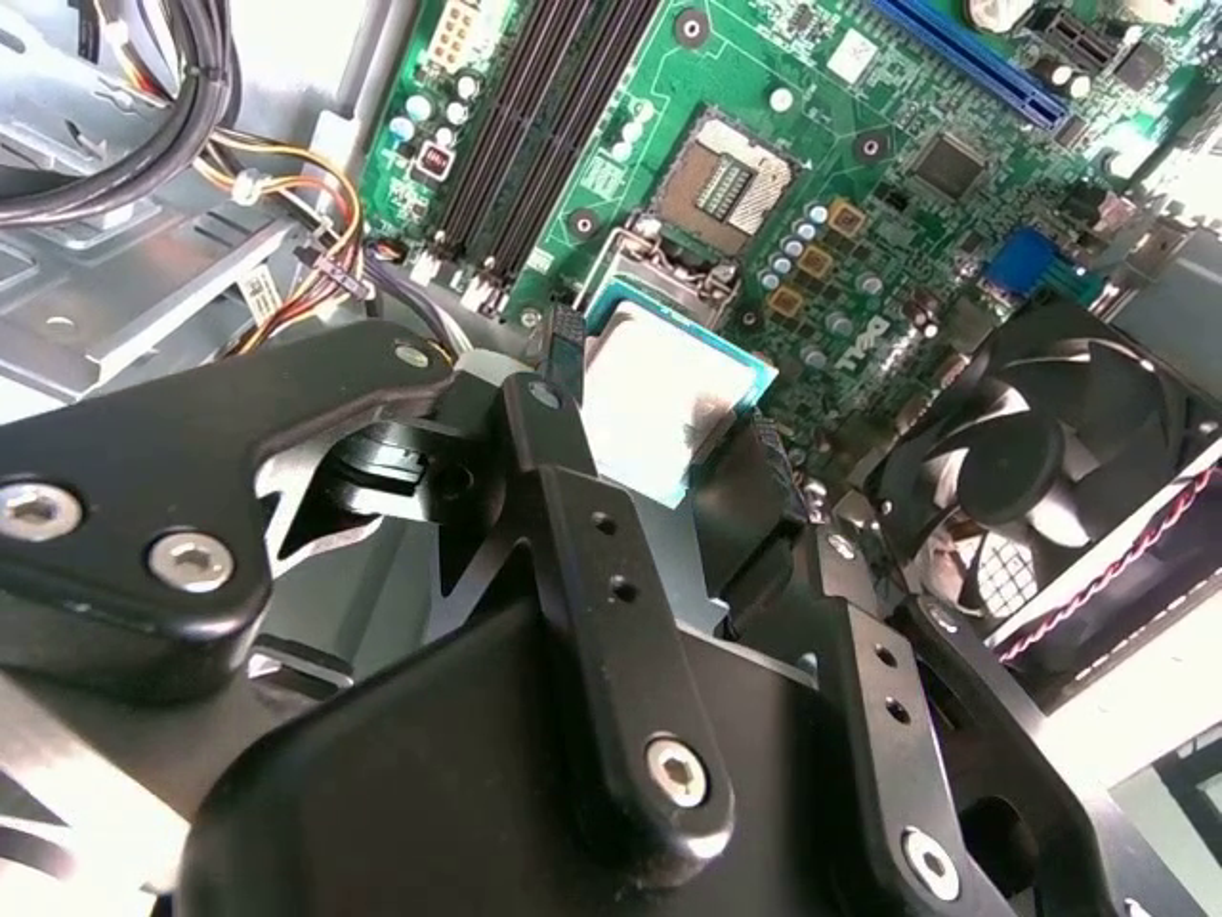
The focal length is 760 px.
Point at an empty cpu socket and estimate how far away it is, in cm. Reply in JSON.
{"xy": [737, 182], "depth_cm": 27.1}
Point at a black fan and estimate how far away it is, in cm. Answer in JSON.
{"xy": [1014, 478], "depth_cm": 21.6}
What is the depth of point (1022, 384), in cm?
23.8
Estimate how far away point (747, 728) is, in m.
0.081
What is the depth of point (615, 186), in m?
0.275
